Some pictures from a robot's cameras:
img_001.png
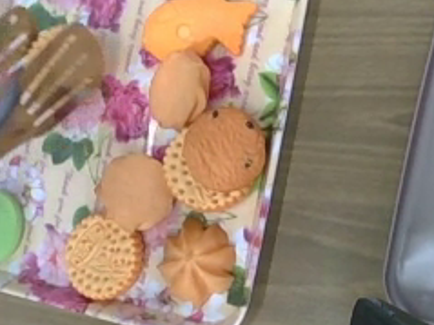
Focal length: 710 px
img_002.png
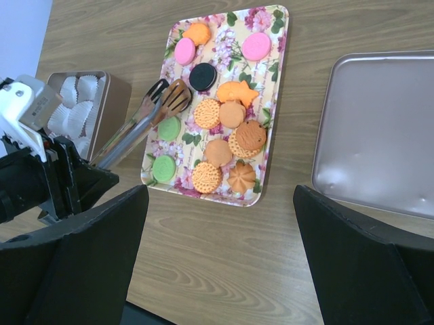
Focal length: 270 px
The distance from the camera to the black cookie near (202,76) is 16.6in.
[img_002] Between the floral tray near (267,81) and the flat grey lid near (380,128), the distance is 6.3in.
